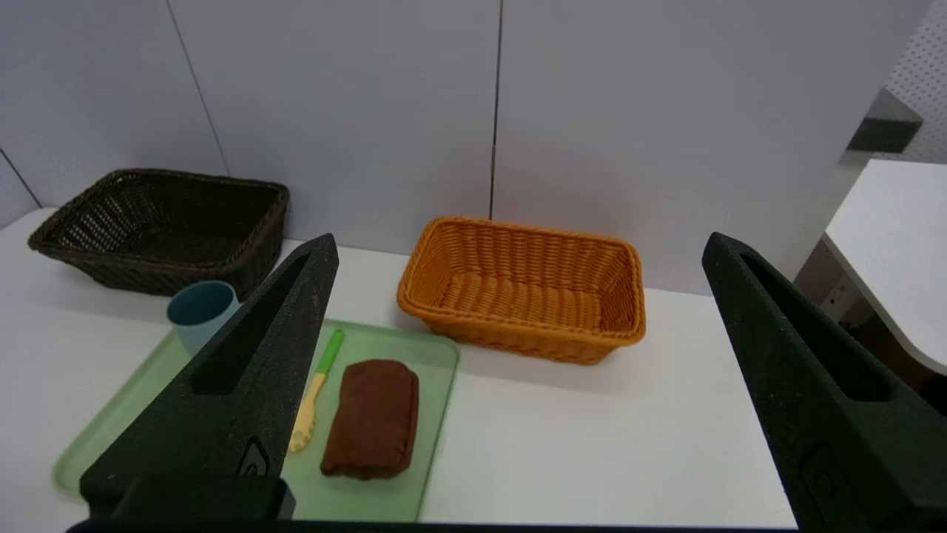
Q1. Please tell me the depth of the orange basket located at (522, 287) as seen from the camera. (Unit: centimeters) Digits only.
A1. 69.6

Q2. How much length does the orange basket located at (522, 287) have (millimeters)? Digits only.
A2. 295

